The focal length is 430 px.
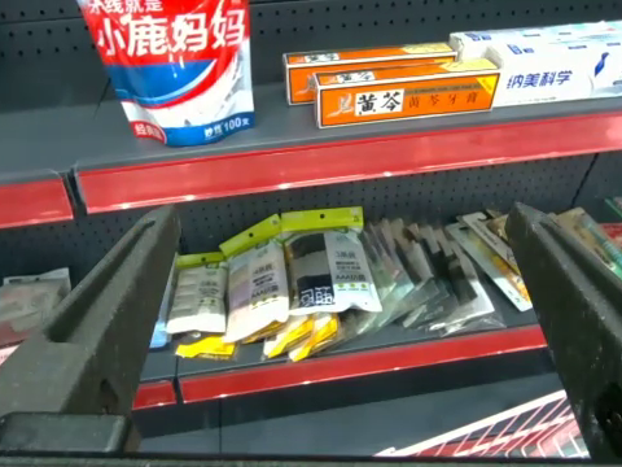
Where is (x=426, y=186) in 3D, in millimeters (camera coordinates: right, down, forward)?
(236, -96, 875)

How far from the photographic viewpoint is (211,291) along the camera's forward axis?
0.75 meters

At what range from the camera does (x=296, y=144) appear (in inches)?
16.01

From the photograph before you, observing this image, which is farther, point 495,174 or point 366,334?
point 495,174

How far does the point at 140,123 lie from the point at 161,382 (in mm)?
438

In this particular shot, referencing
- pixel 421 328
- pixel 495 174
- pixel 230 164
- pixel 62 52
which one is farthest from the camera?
pixel 495 174

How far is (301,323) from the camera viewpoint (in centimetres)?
67.2

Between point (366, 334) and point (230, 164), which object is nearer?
point (230, 164)

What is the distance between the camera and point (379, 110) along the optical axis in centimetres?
41.8

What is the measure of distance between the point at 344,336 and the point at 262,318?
13.2 centimetres

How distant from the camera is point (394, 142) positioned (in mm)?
411

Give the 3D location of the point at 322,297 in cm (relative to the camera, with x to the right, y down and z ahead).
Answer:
(1.6, 9.9, 65.9)

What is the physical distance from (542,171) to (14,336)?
41.21 inches

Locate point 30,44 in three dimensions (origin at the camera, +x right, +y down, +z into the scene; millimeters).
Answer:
(-375, -252, 565)

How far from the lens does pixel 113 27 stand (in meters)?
0.35

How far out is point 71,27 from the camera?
56.2 cm

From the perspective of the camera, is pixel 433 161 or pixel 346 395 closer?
pixel 433 161

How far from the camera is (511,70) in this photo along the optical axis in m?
0.42

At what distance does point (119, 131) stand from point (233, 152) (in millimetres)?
131

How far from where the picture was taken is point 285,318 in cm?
66.5

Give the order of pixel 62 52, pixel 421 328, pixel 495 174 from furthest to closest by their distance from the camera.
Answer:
pixel 495 174 > pixel 421 328 > pixel 62 52

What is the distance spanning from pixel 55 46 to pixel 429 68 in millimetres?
493

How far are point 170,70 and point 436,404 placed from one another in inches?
36.95
